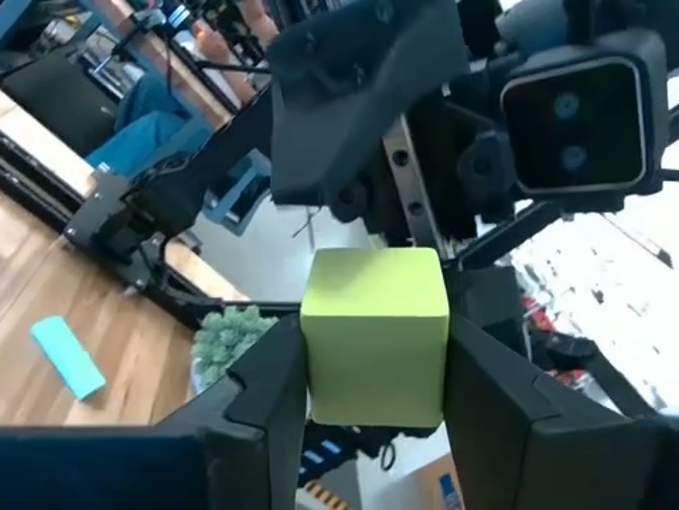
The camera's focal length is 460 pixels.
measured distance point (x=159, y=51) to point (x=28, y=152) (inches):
38
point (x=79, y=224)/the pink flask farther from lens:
not in the image
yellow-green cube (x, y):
(x=375, y=336)
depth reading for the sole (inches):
not visible
